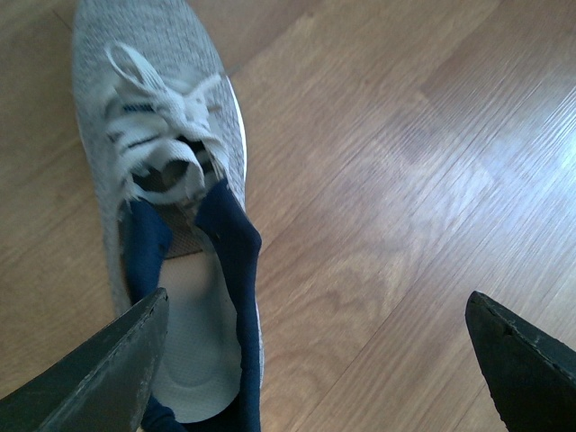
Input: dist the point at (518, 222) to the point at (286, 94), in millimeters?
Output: 240mm
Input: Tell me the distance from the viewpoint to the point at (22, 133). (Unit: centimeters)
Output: 22.5cm
